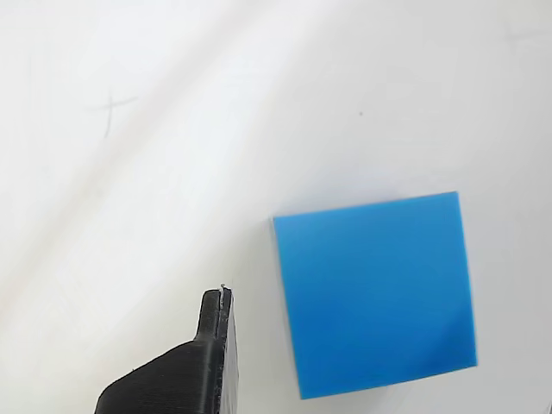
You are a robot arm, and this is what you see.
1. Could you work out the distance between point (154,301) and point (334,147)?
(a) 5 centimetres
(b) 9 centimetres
b
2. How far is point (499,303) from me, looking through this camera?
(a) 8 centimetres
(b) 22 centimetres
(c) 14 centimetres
b
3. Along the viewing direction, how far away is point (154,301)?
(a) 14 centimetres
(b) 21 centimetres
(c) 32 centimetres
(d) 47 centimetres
b
